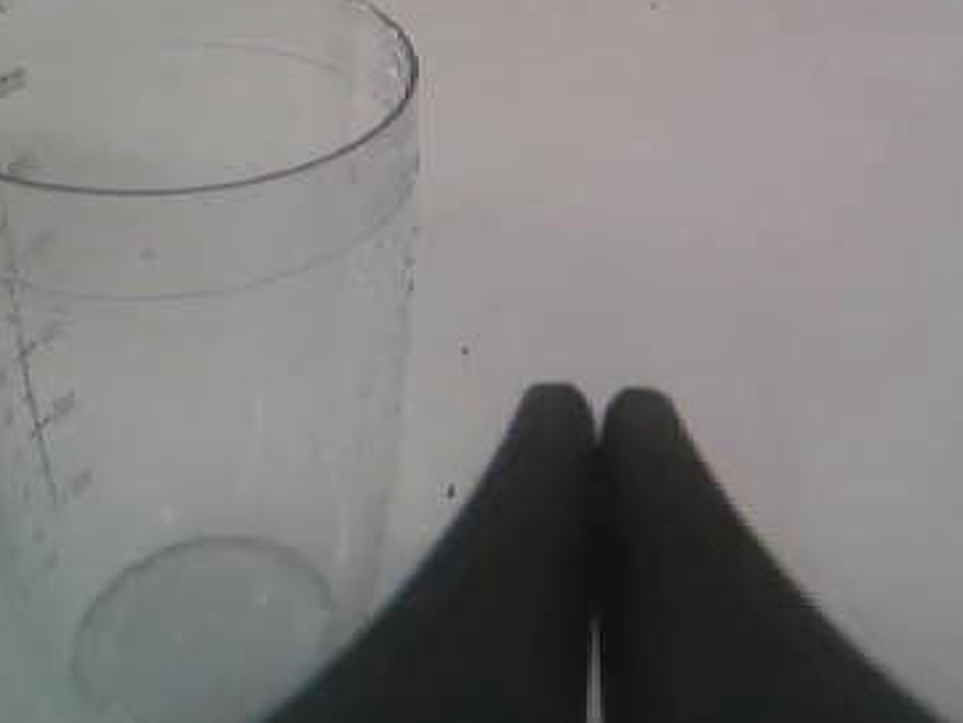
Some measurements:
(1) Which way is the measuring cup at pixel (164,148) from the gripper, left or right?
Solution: From what I can see, left.
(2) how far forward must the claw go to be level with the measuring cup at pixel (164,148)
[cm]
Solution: Roughly 15.3 centimeters ahead of the tips.
